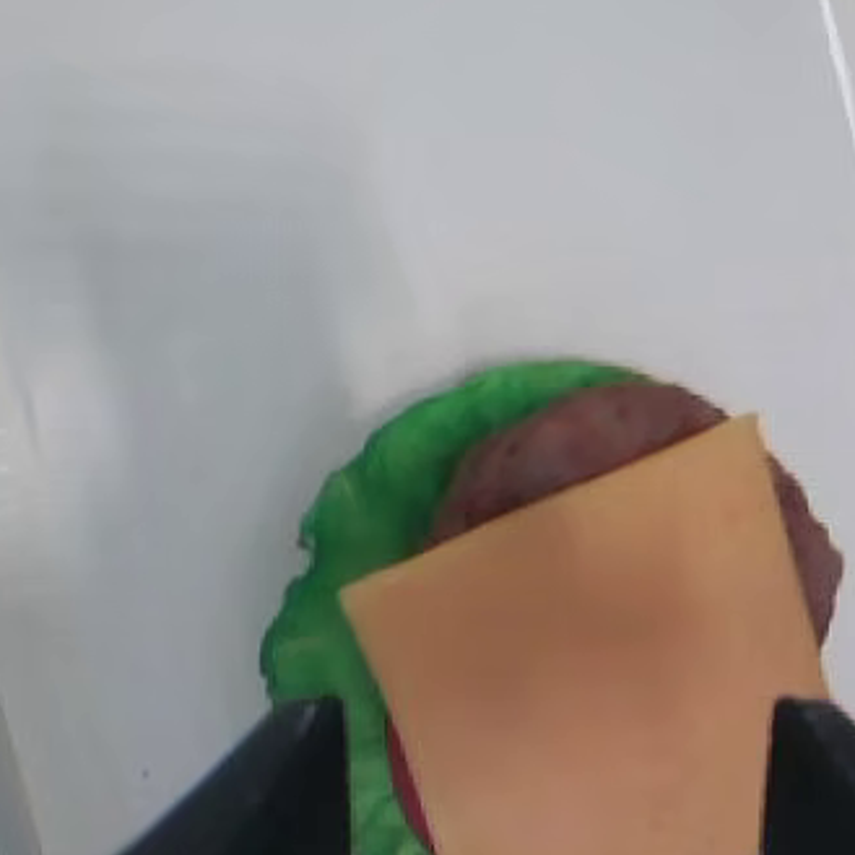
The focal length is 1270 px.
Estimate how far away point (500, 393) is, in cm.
25.8
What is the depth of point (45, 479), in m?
0.247
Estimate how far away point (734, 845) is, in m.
0.238
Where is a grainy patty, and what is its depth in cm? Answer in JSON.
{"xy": [614, 450], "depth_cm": 24.5}
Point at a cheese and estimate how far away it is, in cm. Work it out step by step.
Location: (588, 692)
Endpoints: (420, 792), (810, 625)
Span in the image = √((810 - 420)² + (792 - 625)²) = 424 px
Real span ≈ 7.9 cm
Distance from the camera = focal length × real span / span in the image = 1270 × 7.9 / 424 = 23.7 cm
